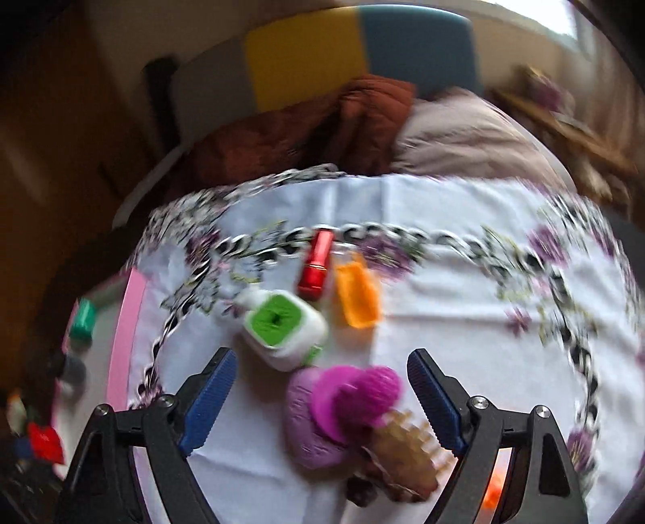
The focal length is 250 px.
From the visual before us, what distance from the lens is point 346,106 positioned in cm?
42.1

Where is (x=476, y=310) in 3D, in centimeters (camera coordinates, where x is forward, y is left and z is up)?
(18.4, -13.5, -2.4)

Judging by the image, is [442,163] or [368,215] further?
[442,163]

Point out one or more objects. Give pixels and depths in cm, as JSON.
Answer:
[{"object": "red tube", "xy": [317, 264], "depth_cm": 21.8}, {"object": "orange clip", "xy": [357, 294], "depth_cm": 20.0}, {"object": "purple toy", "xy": [347, 403], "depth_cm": 13.1}, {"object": "brown peg brush", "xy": [407, 456], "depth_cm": 9.6}]

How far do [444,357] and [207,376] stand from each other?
16.5 centimetres

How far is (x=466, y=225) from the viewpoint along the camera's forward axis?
236 mm

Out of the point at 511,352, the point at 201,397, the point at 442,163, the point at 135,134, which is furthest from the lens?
the point at 135,134

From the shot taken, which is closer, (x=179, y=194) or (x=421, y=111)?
(x=421, y=111)

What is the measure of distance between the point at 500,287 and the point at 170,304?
1.169 ft

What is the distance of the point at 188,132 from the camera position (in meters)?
0.743

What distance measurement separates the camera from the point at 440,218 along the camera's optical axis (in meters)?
0.249

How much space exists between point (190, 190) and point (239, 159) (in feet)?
0.695

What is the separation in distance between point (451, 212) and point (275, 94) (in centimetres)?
70.9

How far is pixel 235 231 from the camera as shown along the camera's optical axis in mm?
297

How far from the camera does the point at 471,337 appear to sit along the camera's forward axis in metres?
0.172

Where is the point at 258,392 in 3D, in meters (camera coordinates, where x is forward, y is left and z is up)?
(0.178, 0.050, -0.088)

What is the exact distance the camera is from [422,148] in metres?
0.393

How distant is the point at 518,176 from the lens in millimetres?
295
